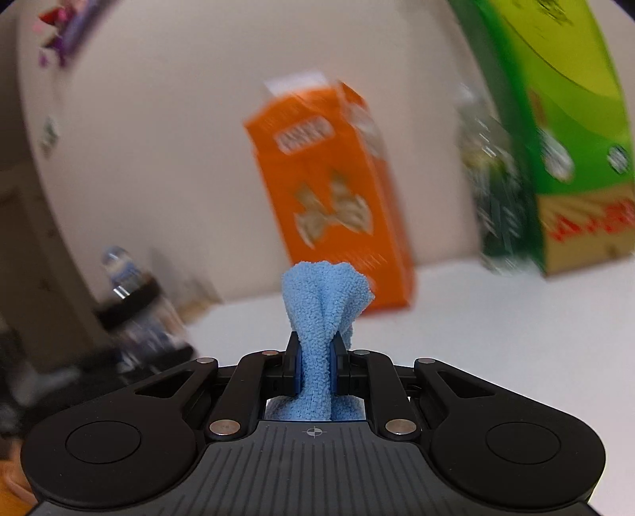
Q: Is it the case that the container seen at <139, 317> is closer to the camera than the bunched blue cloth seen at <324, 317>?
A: Nope.
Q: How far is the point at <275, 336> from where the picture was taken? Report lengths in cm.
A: 40.7
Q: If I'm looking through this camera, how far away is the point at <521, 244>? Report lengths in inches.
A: 11.5
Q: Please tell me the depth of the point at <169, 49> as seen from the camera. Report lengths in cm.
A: 37.6
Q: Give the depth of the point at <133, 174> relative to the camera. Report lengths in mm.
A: 548
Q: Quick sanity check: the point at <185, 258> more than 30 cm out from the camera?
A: Yep.
